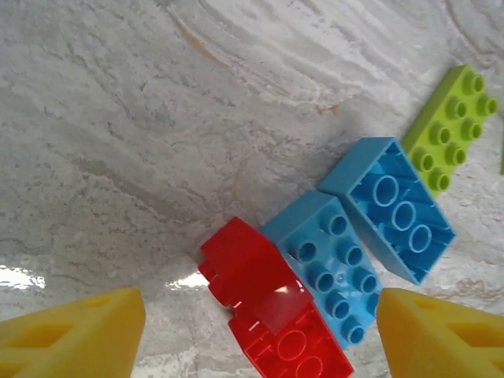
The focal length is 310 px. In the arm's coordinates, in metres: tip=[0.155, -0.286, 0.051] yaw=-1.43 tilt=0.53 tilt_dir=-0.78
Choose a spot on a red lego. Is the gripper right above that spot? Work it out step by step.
Red lego: at (246, 271)
Where the gripper would land: (252, 297)
Gap right in the picture ~ -0.002 m
Gap up in the picture ~ 0.008 m
Picture right, in the arm's axes = (cos(yaw), sin(yaw)) = (cos(-1.43), sin(-1.43)) = (0.140, -0.990)
Picture up, in the arm's axes = (-sin(yaw), cos(yaw)) = (0.990, 0.140)
Move = gap right * picture right + gap up * picture up = -0.002 * (0.140, -0.990) + 0.008 * (0.990, 0.140) = (0.008, 0.003) m
New position = tip + move = (0.155, -0.286) + (0.008, 0.003) = (0.163, -0.283) m
Length of the move = sqrt(0.008**2 + 0.003**2) = 0.009 m
Lined up (within 0.02 m)? 0.009 < 0.02, so yes
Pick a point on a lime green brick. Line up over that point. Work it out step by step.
Lime green brick: at (442, 134)
Where the gripper would land: (252, 297)
Gap right in the picture ~ 0.110 m
Gap up in the picture ~ 0.053 m
Picture right, in the arm's axes = (cos(yaw), sin(yaw)) = (cos(-1.43), sin(-1.43)) = (0.140, -0.990)
Picture up, in the arm's axes = (-sin(yaw), cos(yaw)) = (0.990, 0.140)
Move = gap right * picture right + gap up * picture up = 0.110 * (0.140, -0.990) + 0.053 * (0.990, 0.140) = (0.068, -0.101) m
New position = tip + move = (0.155, -0.286) + (0.068, -0.101) = (0.223, -0.387) m
Length of the move = sqrt(0.068**2 + (-0.101)**2) = 0.122 m
Already lined up (within 0.02 m)? 0.122 >= 0.02, so no
